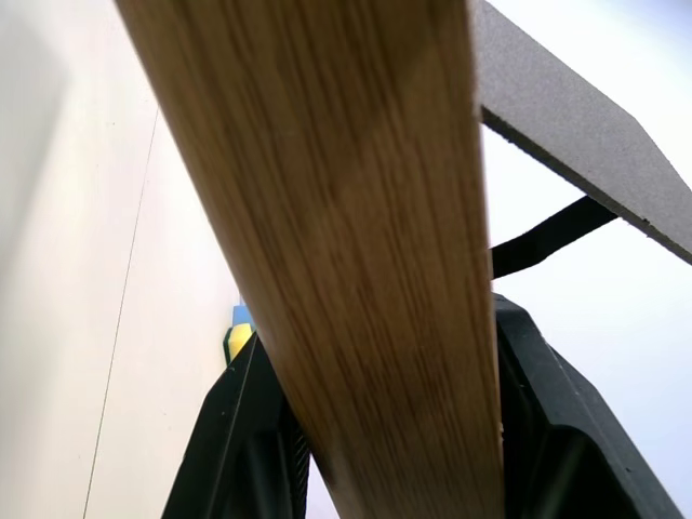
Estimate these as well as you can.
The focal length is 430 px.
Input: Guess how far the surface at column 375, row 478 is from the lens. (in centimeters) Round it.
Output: 7
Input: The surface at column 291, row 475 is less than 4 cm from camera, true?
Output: No
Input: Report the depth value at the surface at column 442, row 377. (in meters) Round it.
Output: 0.06
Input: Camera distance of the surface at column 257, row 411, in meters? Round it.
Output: 0.06
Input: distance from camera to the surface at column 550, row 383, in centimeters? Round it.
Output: 6
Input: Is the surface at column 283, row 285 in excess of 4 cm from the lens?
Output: Yes
